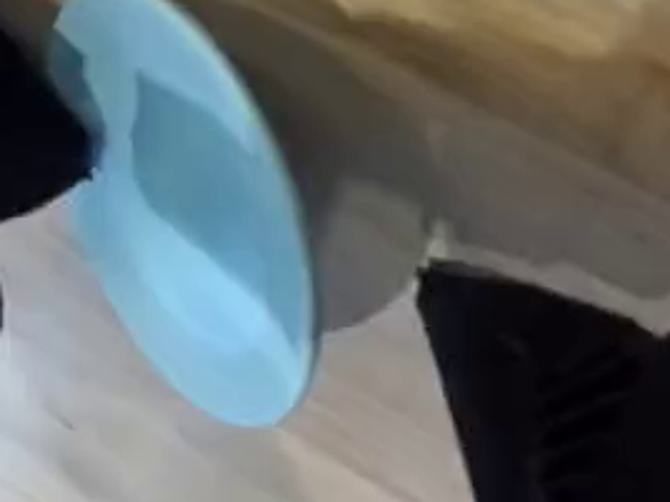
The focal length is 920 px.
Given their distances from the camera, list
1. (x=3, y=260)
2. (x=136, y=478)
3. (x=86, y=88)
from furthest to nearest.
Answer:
1. (x=136, y=478)
2. (x=3, y=260)
3. (x=86, y=88)

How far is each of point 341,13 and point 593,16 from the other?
0.169 ft

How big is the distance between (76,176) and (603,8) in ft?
0.442

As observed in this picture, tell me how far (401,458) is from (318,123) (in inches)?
4.33

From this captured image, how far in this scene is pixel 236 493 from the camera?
325 mm

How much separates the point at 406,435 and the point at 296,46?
120 mm

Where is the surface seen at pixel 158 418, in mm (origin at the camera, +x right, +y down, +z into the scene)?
(-63, 59, 320)

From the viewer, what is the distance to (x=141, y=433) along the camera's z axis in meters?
0.331

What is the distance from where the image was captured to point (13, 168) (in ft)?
0.715

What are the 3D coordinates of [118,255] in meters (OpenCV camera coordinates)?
(-0.062, 0.001, 0.256)

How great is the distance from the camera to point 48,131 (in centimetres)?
23.0

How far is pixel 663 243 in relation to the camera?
20.0 centimetres

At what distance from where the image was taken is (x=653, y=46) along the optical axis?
0.178 meters

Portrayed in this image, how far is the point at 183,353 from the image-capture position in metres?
0.245

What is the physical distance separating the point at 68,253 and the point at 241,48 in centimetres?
10.9

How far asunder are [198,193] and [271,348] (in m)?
0.040

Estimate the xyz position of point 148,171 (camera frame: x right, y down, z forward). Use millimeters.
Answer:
(-48, -21, 230)

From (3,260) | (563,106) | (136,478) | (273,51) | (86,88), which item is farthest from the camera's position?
(136,478)

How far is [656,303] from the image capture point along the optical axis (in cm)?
21.0

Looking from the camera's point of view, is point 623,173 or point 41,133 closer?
point 623,173

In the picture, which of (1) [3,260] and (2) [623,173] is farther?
(1) [3,260]

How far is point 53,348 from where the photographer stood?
1.067 feet

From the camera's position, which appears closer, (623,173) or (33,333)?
(623,173)
